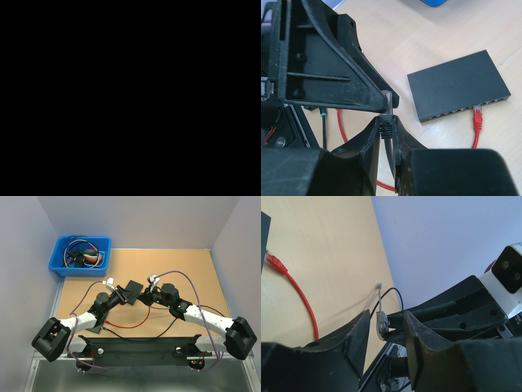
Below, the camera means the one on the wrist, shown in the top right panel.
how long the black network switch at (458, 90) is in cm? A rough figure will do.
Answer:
Approximately 16 cm.
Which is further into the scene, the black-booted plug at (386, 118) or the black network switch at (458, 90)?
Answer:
It would be the black network switch.
